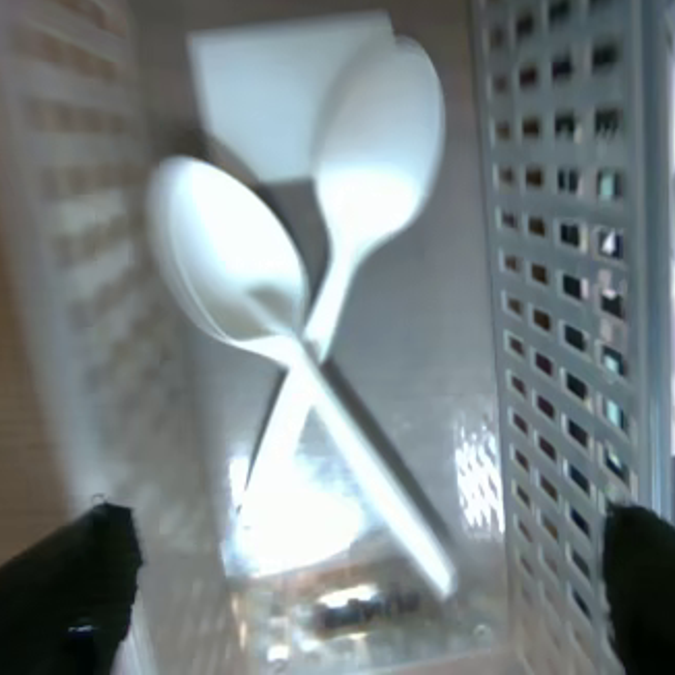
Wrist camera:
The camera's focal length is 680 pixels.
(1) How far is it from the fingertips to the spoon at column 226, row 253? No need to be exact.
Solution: approximately 13 cm
